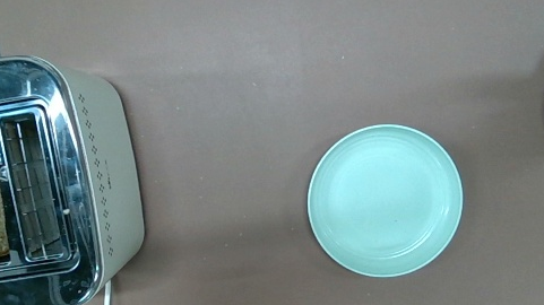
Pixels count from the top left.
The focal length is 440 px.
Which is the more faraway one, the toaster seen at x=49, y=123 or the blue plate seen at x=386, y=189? Of the toaster seen at x=49, y=123 and the blue plate seen at x=386, y=189, the camera is farther from the blue plate.
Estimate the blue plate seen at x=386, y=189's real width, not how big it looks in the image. The width across the blue plate seen at x=386, y=189 works out to 19.8 cm.
